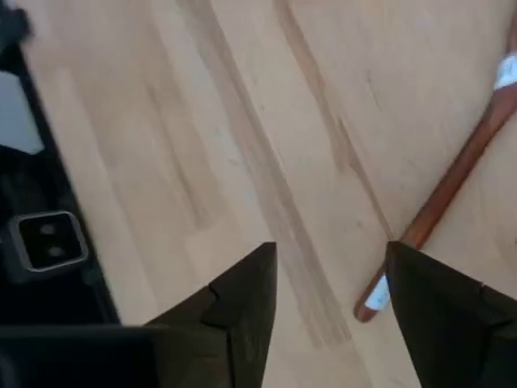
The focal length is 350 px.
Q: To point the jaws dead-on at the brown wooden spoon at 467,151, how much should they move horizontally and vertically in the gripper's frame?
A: Move 0.077 meters right and 0.015 meters up.
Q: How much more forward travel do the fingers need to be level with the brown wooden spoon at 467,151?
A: 0.079 meters in the pointing direction.
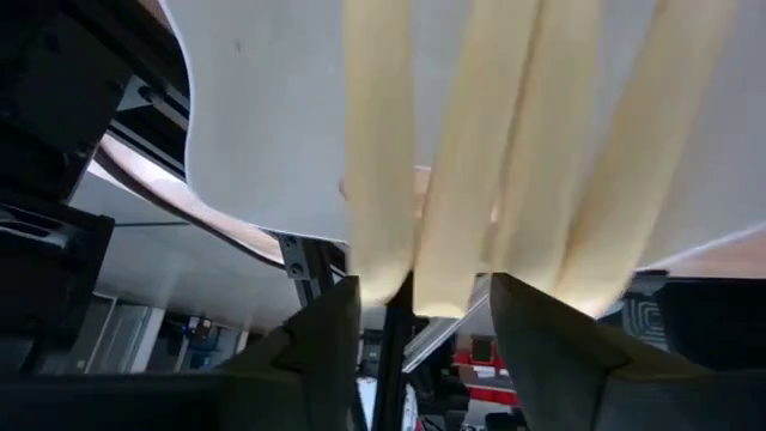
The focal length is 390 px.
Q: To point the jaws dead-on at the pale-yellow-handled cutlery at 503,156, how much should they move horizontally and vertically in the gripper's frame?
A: Move 0.017 meters right and 0.038 meters up.
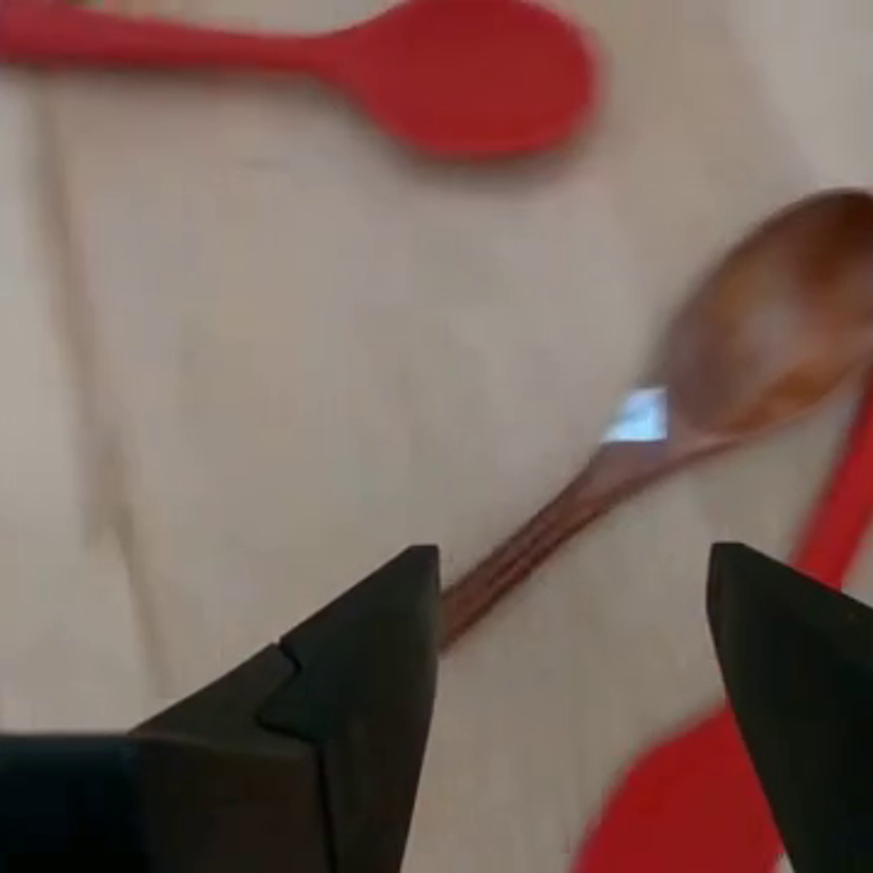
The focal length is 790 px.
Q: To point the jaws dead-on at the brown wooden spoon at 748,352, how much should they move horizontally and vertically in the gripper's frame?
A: Move 0.046 meters right and 0.013 meters up.
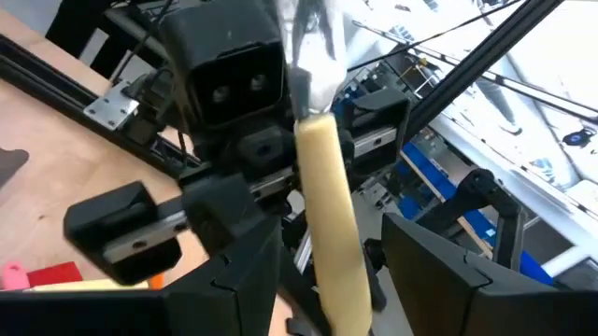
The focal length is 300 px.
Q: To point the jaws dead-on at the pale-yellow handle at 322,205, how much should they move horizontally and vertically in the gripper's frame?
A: Move 0.003 meters left and 0.011 meters up.
